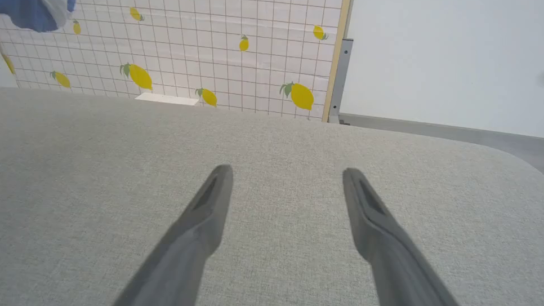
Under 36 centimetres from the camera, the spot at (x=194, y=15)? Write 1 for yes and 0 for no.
0
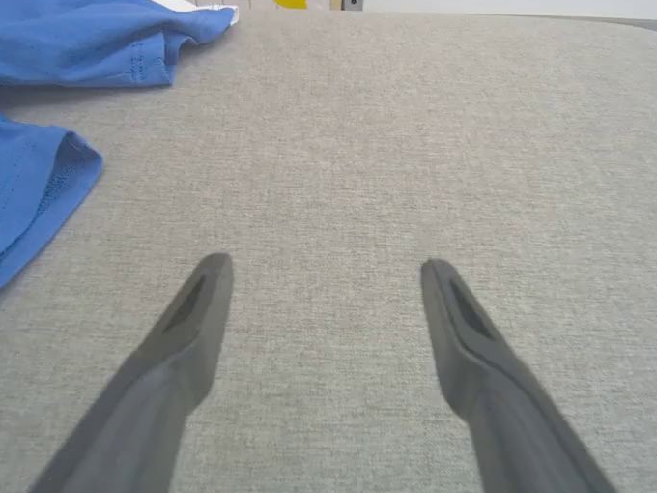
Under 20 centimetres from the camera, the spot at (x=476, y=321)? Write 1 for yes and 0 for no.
1
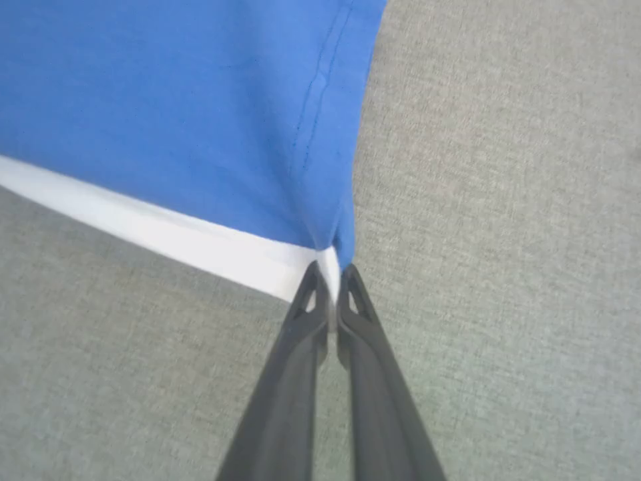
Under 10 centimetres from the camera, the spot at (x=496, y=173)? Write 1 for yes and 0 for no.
0
